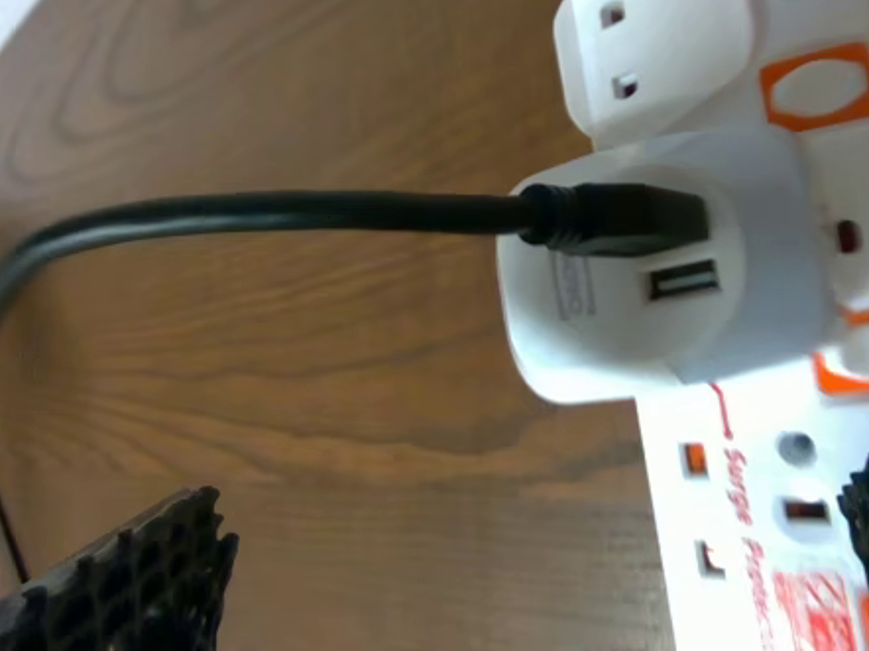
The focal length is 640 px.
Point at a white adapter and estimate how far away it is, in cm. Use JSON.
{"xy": [687, 315], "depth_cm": 11.0}
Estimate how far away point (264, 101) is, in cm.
29.0
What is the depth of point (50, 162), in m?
0.462
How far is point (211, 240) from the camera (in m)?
0.322
